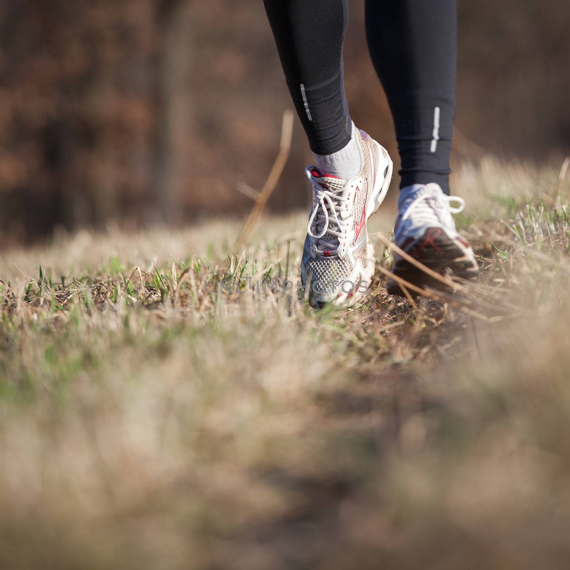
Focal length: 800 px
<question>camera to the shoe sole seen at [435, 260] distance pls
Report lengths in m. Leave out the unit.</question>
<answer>0.996</answer>
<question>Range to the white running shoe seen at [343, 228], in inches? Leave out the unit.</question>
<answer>42.4</answer>
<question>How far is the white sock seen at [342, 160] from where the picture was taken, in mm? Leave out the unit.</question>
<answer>1077</answer>
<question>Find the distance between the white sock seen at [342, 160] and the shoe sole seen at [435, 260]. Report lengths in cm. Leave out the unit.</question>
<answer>19.4</answer>
